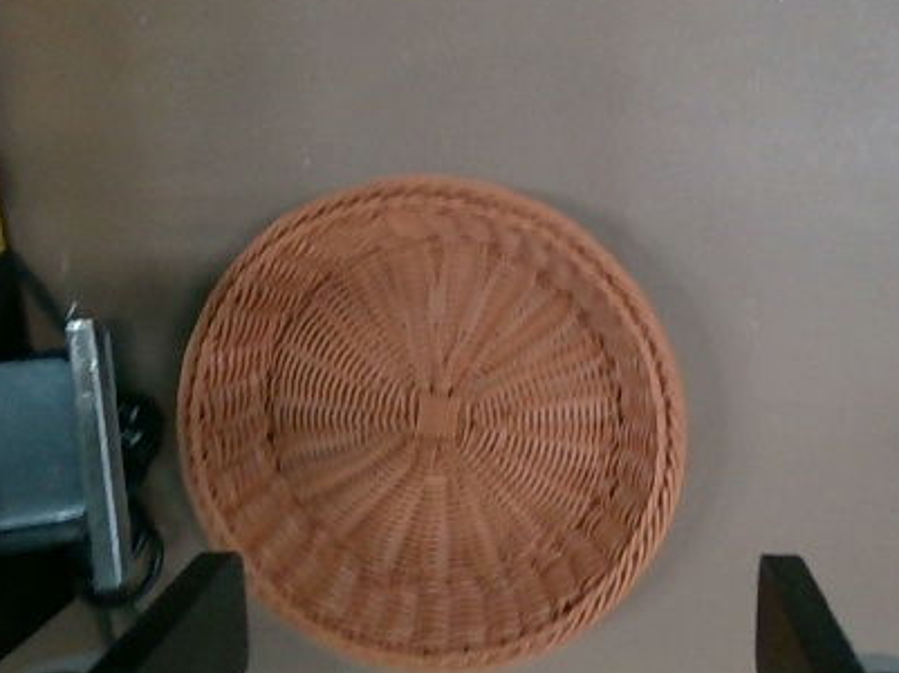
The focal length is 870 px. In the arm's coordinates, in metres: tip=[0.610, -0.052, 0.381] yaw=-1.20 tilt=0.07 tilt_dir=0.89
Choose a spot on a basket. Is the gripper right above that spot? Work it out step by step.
Basket: at (436, 418)
Going straight down, the gripper lands at: (571, 308)
Offset right in the picture ≈ -0.084 m
Offset up in the picture ≈ -0.068 m
Picture right, in the arm's axes = (cos(yaw), sin(yaw)) = (cos(-1.20), sin(-1.20)) = (0.362, -0.932)
Picture up, in the arm's axes = (-sin(yaw), cos(yaw)) = (0.932, 0.362)
Move = offset right × picture right + offset up × picture up = -0.084 × (0.362, -0.932) + (-0.068) × (0.932, 0.362) = (-0.094, 0.054) m
Goal = tip + move = (0.610, -0.052) + (-0.094, 0.054) = (0.516, 0.002) m
Distance to move = √((-0.094)² + 0.054²) = 0.108 m
Lined up (within 0.02 m)? 0.108 ≥ 0.02, so no
